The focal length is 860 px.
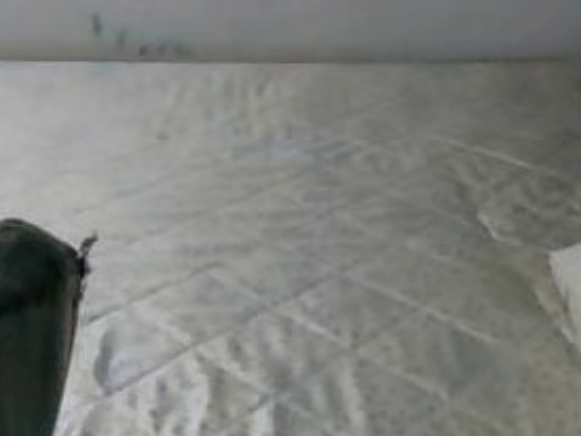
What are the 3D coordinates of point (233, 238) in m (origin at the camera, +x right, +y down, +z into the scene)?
(-0.062, 0.022, 0.924)

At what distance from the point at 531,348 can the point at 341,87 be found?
0.68 m

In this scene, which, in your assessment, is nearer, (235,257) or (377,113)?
(235,257)

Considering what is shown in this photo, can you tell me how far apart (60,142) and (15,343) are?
3.613 ft

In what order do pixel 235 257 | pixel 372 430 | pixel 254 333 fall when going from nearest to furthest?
pixel 372 430 < pixel 254 333 < pixel 235 257

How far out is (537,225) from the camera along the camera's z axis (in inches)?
37.91

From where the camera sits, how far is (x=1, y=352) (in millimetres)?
77

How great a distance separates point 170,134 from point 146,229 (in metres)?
0.27

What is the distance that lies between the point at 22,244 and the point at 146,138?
1091 millimetres

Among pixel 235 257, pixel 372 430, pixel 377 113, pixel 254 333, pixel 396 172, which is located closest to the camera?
pixel 372 430

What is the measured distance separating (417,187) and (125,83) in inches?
21.11

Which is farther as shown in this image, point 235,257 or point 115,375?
point 235,257

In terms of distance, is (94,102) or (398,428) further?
(94,102)

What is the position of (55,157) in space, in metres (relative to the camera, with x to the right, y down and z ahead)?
(-0.300, -0.076, 1.098)

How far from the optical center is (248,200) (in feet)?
3.29

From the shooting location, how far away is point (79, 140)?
1148 mm

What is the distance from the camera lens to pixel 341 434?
657 mm

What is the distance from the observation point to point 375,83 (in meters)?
1.36

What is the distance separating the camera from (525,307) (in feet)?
2.68

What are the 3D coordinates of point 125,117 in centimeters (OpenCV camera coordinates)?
(-23.4, -14.1, 122.0)

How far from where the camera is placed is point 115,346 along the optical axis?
74.9 centimetres

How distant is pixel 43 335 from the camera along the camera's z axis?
0.09 meters

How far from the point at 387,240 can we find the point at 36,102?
24.44 inches
